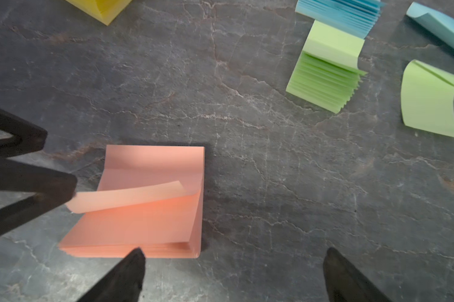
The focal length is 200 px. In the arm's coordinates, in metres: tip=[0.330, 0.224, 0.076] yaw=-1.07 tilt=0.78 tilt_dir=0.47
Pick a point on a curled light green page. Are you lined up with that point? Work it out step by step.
Curled light green page: at (428, 85)
Spot straight below the gripper: (230, 244)
Gap right in the image ≈ 0.189 m
Gap up in the image ≈ 0.133 m
Image right, in the arm's axes = (cos(yaw), sin(yaw)) = (cos(-1.07), sin(-1.07)) = (0.480, -0.877)
Image up, in the arm's axes = (-sin(yaw), cos(yaw)) = (0.877, 0.480)
Move = gap right * image right + gap up * image up = 0.189 * (0.480, -0.877) + 0.133 * (0.877, 0.480) = (0.207, -0.102) m
New position = tip + move = (0.330, 0.224) + (0.207, -0.102) = (0.537, 0.122) m
Distance to move = sqrt(0.207^2 + (-0.102)^2) = 0.231 m
Lined up (within 0.02 m)? 0.231 >= 0.02, so no
